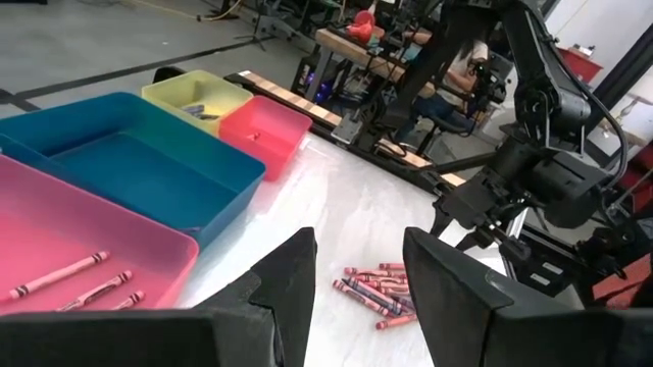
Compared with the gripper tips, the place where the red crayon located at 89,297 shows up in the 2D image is lower.
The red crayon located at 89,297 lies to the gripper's left.
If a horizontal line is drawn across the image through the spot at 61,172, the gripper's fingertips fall below it.
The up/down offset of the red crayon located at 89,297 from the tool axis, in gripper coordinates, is 14.5 centimeters down.
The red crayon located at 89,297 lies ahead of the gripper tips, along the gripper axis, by 15.4 centimeters.
